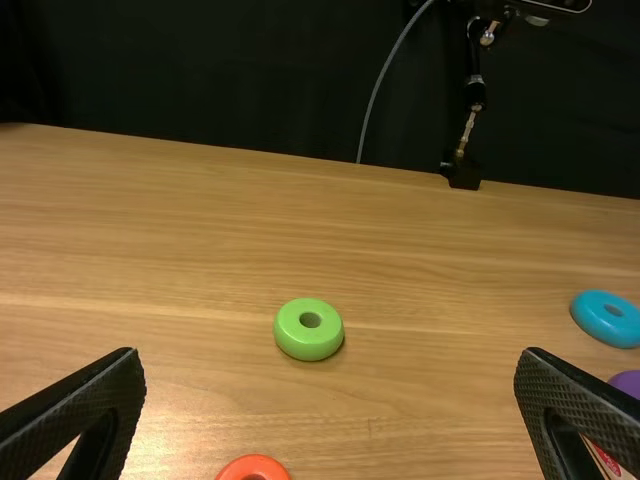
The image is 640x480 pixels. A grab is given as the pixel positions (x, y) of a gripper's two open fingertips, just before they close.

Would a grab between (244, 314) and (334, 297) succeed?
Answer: No

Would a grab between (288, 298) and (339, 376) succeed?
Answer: Yes

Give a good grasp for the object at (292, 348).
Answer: [[259, 327], [355, 344]]

